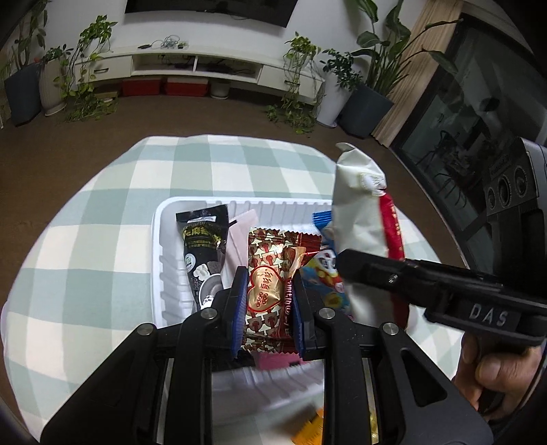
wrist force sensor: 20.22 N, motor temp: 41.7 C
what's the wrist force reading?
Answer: The wrist force sensor reads 20.22 N.
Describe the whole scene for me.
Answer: A table with a pale green and white checked cloth holds a white tray of colorful packets, and a black gripper has a shiny red and gold one between its fingers. On the right, a hand is on a second black device next to a white and red packet. Behind the table are a brown floor, a low white cabinet and several potted plants.
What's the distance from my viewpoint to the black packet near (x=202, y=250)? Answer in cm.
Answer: Roughly 17.9 centimetres.
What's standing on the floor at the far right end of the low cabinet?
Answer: Potted plants
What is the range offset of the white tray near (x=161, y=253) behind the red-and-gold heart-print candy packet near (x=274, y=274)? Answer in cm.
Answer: Looks like 5.5 centimetres.
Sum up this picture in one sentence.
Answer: A black gripper holds a shiny red and gold packet over a white tray of snack-like packets on a checked tablecloth.
